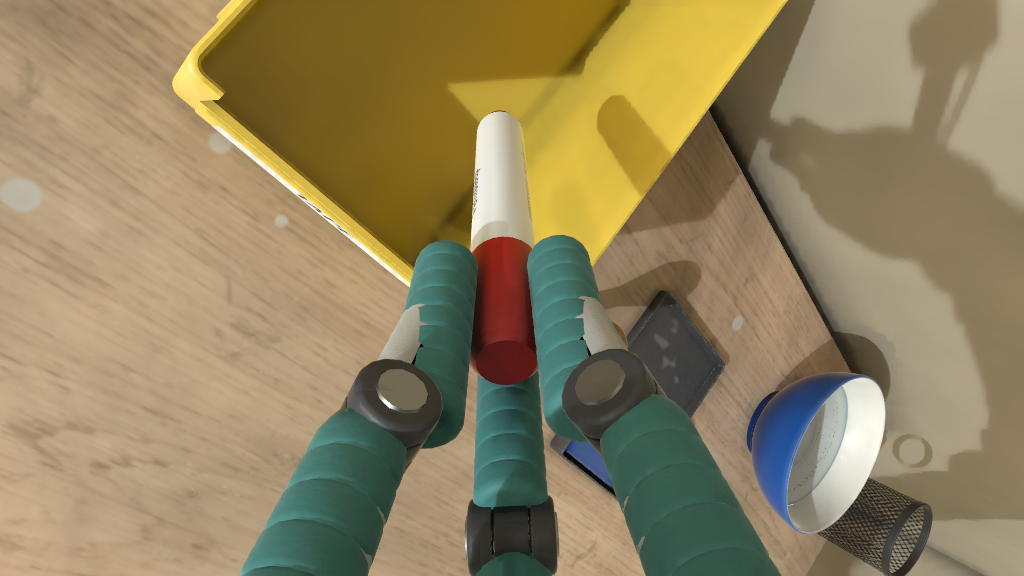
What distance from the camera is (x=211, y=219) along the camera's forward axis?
0.277m

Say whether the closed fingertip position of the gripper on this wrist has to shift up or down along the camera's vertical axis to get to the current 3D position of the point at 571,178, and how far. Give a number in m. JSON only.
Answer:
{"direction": "up", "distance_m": 0.059}

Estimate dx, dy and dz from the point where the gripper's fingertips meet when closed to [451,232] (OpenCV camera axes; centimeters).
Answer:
(-3.2, -3.7, 19.8)

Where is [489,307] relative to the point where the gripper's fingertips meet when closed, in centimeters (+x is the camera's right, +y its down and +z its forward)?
(-0.3, -0.3, -0.9)

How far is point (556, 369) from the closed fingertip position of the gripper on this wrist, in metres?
0.034

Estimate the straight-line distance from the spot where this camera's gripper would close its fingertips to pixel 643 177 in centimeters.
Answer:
14.6

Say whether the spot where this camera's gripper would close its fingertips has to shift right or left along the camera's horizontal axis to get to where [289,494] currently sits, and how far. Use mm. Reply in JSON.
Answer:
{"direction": "left", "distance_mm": 26}

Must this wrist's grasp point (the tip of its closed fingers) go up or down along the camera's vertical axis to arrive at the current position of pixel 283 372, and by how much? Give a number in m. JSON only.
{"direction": "down", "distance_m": 0.038}

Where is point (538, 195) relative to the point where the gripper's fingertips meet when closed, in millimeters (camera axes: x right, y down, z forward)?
(15, -52, 166)

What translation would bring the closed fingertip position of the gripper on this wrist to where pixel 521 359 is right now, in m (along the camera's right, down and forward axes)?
(0.003, 0.008, -0.012)

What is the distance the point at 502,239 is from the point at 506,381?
0.116ft

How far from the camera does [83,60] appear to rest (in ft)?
0.784

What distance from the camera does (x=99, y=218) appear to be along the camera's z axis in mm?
254

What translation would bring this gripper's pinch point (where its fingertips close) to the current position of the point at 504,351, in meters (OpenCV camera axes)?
(0.000, 0.006, -0.014)

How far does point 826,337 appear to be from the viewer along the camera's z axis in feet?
1.963

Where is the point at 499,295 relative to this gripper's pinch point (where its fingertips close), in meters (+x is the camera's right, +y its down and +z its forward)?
(-0.001, -0.005, -0.007)

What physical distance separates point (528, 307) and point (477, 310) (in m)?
0.010

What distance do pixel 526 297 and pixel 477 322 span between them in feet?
0.039

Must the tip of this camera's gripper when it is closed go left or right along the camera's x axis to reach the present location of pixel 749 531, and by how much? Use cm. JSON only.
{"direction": "right", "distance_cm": 2.8}

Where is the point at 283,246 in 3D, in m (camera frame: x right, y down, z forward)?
(-0.114, -0.021, 0.297)
